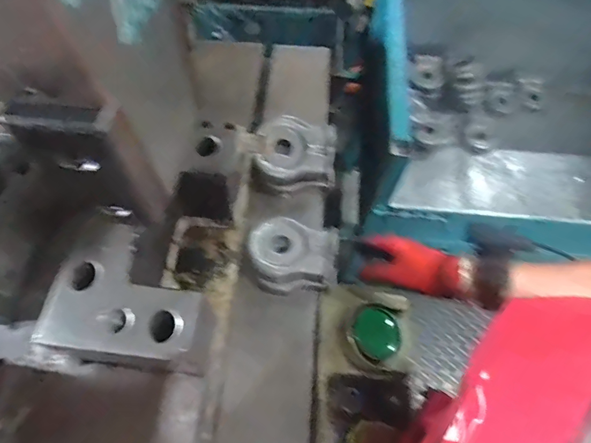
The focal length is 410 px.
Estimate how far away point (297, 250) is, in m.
0.575
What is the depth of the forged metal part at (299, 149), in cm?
65.7
